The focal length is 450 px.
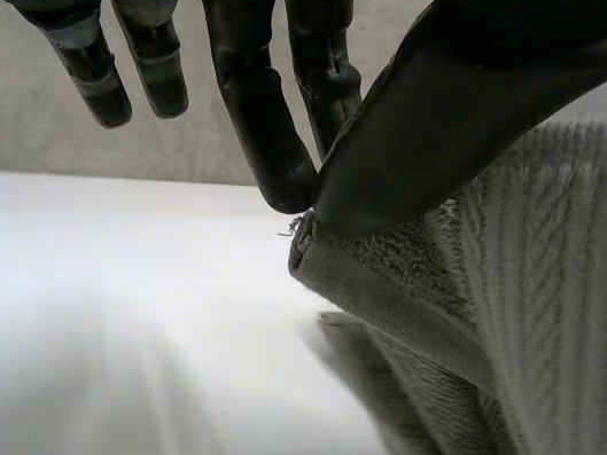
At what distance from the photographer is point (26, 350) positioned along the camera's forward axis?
234mm

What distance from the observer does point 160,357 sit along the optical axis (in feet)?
0.81

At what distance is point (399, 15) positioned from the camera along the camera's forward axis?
2.374 feet

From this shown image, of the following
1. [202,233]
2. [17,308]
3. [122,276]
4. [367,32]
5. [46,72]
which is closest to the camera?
[17,308]

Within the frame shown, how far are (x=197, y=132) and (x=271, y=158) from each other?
555mm

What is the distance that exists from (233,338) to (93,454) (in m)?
0.11

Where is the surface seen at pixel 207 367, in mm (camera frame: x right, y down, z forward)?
(-54, 78, 247)

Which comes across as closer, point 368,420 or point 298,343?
point 368,420

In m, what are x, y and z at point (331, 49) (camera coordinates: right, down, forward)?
(0.009, -0.057, 0.147)

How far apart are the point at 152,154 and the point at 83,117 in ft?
0.32

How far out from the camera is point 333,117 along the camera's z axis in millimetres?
151

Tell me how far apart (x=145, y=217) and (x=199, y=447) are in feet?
1.10

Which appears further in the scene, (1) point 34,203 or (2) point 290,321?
(1) point 34,203

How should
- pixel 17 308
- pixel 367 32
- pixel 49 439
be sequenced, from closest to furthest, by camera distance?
pixel 49 439 < pixel 17 308 < pixel 367 32

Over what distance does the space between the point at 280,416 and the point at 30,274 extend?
215 millimetres

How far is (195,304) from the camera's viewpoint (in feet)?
1.03

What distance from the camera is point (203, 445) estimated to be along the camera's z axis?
0.19 m

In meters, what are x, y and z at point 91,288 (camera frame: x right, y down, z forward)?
(-0.147, 0.042, 0.310)

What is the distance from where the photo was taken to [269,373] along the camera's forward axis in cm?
25.0

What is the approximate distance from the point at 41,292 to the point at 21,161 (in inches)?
14.16

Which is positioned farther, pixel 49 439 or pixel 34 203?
pixel 34 203

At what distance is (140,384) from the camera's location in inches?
8.78

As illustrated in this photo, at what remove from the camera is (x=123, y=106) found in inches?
6.52
